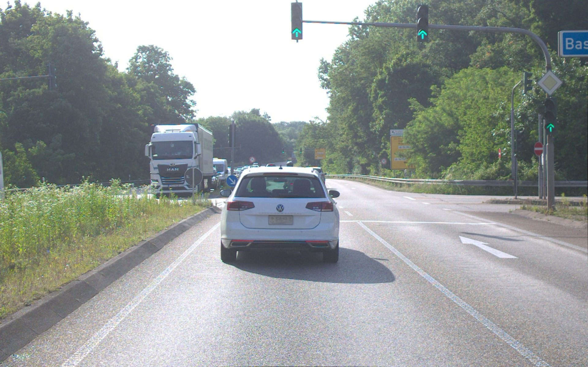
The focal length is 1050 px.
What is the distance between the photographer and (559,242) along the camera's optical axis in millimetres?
21206

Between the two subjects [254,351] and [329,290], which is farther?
[329,290]

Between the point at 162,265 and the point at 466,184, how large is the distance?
4674 cm

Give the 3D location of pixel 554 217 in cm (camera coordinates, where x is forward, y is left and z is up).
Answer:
(3050, -763, -110)

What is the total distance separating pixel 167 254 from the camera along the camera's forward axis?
678 inches

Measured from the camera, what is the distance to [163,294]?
12.0m

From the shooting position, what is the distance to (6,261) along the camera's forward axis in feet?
41.0

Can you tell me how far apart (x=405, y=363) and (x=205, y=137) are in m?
48.3

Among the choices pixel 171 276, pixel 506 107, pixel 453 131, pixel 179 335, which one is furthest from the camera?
pixel 453 131

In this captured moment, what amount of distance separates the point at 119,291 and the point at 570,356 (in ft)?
18.9

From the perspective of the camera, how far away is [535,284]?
1368 cm

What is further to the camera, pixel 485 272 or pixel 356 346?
pixel 485 272

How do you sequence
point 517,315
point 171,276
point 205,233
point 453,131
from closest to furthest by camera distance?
1. point 517,315
2. point 171,276
3. point 205,233
4. point 453,131

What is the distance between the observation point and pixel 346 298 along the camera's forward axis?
474 inches

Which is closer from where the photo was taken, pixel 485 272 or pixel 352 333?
pixel 352 333

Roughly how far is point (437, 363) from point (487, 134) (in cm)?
6095

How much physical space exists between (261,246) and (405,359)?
5940 mm

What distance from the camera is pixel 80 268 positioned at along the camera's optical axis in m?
13.3

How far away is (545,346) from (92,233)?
38.8 ft

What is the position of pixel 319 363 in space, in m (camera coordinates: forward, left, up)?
(8.10, -0.21, -1.41)

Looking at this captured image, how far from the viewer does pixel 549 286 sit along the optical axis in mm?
13456

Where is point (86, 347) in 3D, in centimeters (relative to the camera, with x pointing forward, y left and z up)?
(865, 169, -138)

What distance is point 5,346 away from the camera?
26.6ft
